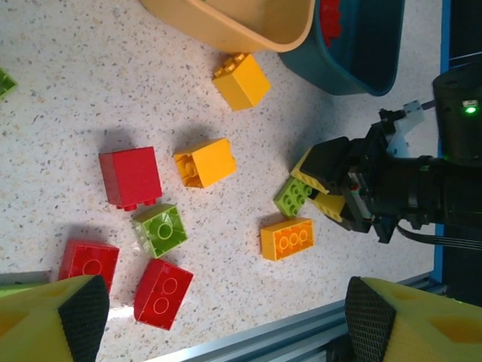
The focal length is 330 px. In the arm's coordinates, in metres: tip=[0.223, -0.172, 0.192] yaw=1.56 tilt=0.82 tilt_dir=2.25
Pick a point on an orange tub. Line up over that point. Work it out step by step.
Orange tub: at (258, 9)
Where the gripper would land: (66, 222)
Gap right in the image ≈ 0.180 m
Gap up in the image ≈ 0.206 m
Image right, in the arm's axes = (cos(yaw), sin(yaw)) = (cos(1.56), sin(1.56)) = (0.011, 1.000)
Image up, in the arm's axes = (-sin(yaw), cos(yaw)) = (-1.000, 0.011)
Move = gap right · image right + gap up · image up = 0.180 · (0.011, 1.000) + 0.206 · (-1.000, 0.011) = (-0.204, 0.182) m
New position = tip + move = (0.223, -0.172) + (-0.204, 0.182) = (0.019, 0.010) m
Distance to move = √((-0.204)² + 0.182²) = 0.273 m
Lined up to begin with (within 0.02 m)? 0.273 ≥ 0.02, so no
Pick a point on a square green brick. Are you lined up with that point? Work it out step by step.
Square green brick: at (159, 227)
Where the gripper would land: (66, 222)
Gap right in the image ≈ 0.062 m
Gap up in the image ≈ -0.007 m
Image right, in the arm's axes = (cos(yaw), sin(yaw)) = (cos(1.56), sin(1.56)) = (0.011, 1.000)
Image up, in the arm's axes = (-sin(yaw), cos(yaw)) = (-1.000, 0.011)
Move = gap right · image right + gap up · image up = 0.062 · (0.011, 1.000) + (-0.007) · (-1.000, 0.011) = (0.008, 0.062) m
New position = tip + move = (0.223, -0.172) + (0.008, 0.062) = (0.231, -0.110) m
Distance to move = √(0.008² + 0.062²) = 0.063 m
Lined up (within 0.02 m)? 0.063 ≥ 0.02, so no
